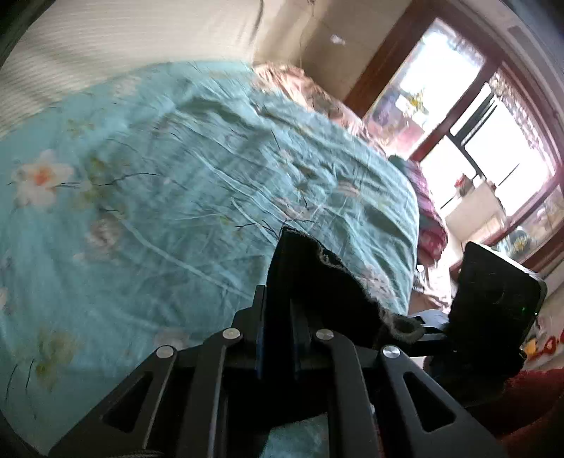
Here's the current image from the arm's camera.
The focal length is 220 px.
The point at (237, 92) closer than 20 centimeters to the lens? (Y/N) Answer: N
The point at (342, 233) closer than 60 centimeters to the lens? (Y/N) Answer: Y
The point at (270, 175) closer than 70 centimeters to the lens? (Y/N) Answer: Y
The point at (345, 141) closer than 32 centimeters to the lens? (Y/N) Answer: N
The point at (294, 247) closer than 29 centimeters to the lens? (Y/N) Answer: Y
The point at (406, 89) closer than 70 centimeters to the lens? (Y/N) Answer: N
